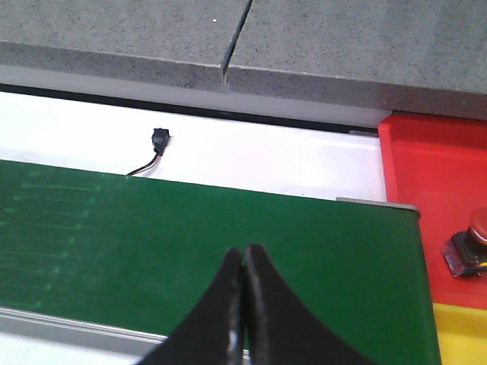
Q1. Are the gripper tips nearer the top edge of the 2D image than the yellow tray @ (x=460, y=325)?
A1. Yes

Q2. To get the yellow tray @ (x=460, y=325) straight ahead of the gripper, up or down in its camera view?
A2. Down

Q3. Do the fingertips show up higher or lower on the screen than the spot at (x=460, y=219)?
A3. Lower

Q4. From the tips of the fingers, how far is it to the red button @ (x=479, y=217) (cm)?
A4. 31.2 cm

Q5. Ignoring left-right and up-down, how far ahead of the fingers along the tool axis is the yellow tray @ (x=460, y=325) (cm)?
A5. 17.5 cm

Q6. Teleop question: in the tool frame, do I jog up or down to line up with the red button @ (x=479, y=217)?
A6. Down

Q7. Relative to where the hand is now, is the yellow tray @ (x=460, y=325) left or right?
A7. Right

